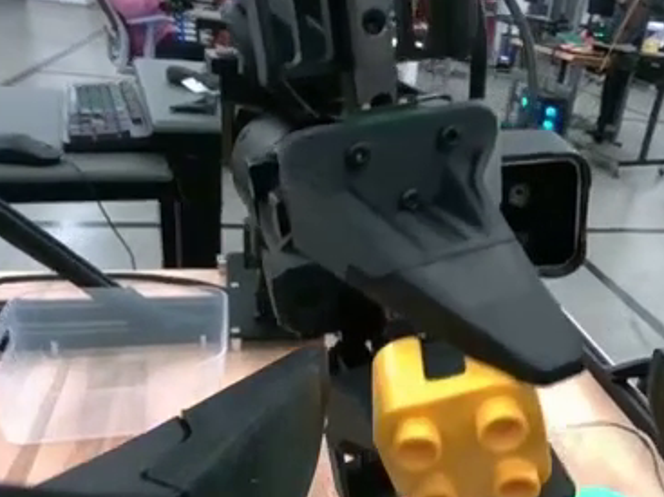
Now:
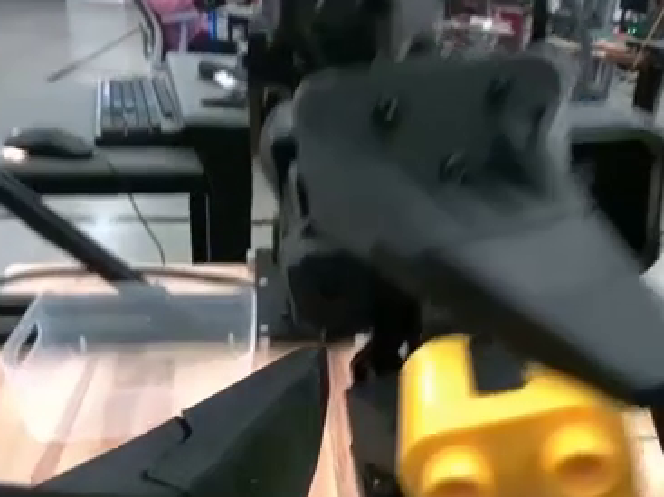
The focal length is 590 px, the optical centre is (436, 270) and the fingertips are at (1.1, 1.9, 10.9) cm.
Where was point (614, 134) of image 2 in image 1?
[543, 158]
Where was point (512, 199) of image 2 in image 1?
[456, 227]
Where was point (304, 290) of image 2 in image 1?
[284, 298]
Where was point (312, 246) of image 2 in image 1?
[291, 262]
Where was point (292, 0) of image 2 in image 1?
[272, 55]
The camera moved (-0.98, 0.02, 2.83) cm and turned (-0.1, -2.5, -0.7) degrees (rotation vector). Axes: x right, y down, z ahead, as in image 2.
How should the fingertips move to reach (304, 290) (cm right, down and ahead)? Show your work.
Match in image 1: (284, 298)
Lens distortion: small
Corrected for the turn = (284, 298) rotated by (0.1, 2.5, 0.7) degrees = (311, 295)
Parallax in x = 311 - 304 = 7 px, too small to triangulate
Depth ≈ 15.2 cm
Right of the camera = (x - centre x) · depth / focal length = (304 - 436) · 15.2 / 590 = -3.4 cm
Down from the camera = (y - centre y) · depth / focal length = (290 - 270) · 15.2 / 590 = 0.5 cm
Offset = (right, down, depth) - fingertips = (-3.4, 0.5, 15.2) - (1.1, 1.9, 10.9) = (-4.5, -1.4, 4.3) cm
Between the fingers? no
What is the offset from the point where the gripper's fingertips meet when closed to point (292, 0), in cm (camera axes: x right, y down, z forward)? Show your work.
Match in image 1: (272, 55)
Lens distortion: small
Corrected for the turn = (272, 55) rotated by (0.1, 2.5, 0.7) degrees = (302, 54)
Parallax in y = 54 - 0 = 54 px
Pixels from centre = 54 - 270 = -216 px
Depth = (focal length · move down - pixels from centre · move ahead) / parallax = (590 · 0.02 - (-216) · 2.83) / 54 = (11.8 - (-611.28)) / 54 = 623.08 / 54 = 11.5 cm
Right of the camera = (x - centre x) · depth / focal length = (292 - 436) · 11.5 / 590 = -2.8 cm
Down from the camera = (y - centre y) · depth / focal length = (0 - 270) · 11.5 / 590 = -5.3 cm
Offset = (right, down, depth) - fingertips = (-2.8, -5.3, 11.5) - (1.1, 1.9, 10.9) = (-3.9, -7.2, 0.6) cm
Between the fingers? no
